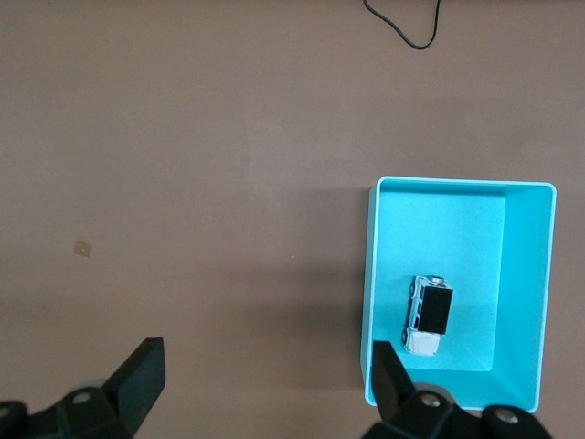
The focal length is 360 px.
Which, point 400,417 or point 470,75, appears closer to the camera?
point 400,417

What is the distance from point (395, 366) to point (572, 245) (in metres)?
0.612

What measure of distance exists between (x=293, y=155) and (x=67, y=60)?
0.407 metres

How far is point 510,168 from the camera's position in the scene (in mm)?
570

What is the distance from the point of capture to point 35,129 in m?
0.587

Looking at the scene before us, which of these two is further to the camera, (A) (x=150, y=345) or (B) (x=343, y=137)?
(B) (x=343, y=137)

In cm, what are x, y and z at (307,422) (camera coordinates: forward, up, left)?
(60.0, -34.3, -2.2)

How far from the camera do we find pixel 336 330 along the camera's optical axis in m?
0.591

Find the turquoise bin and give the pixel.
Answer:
(458,191)

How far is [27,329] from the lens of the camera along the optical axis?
604 mm

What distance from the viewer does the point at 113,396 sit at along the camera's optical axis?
4.44 inches

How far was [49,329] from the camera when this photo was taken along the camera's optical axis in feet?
1.979

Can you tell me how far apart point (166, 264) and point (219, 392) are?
23.7 centimetres

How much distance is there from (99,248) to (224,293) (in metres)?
0.225

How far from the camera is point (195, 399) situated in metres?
0.603

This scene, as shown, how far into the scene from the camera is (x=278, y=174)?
1.904 feet

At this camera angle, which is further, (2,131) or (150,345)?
(2,131)

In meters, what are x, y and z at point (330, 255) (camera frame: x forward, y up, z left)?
(0.585, -0.057, -0.059)
